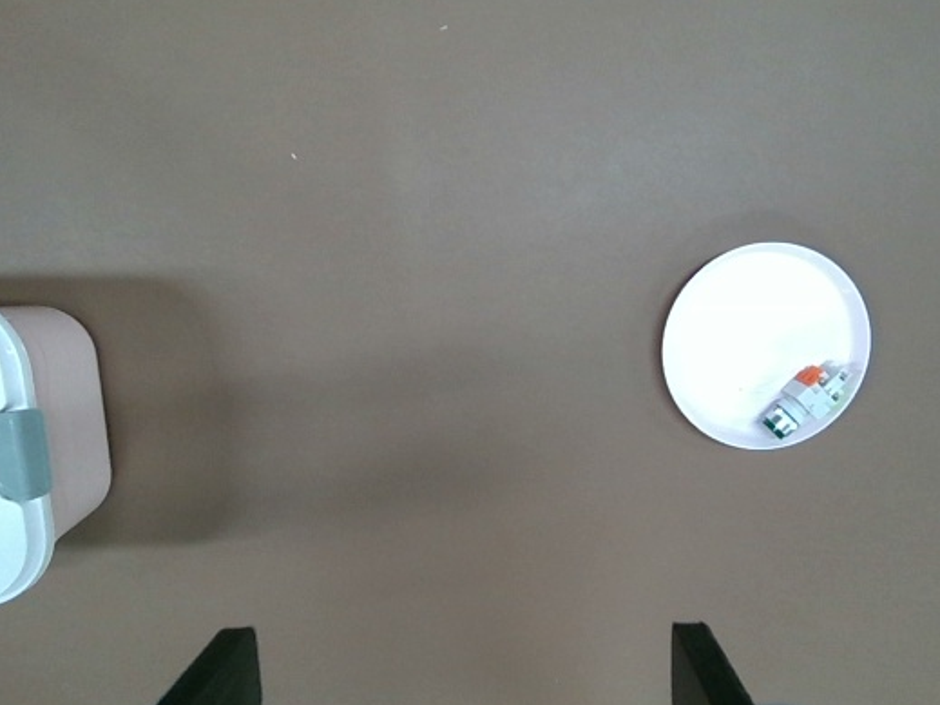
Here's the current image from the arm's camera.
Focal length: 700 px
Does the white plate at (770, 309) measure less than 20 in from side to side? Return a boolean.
true
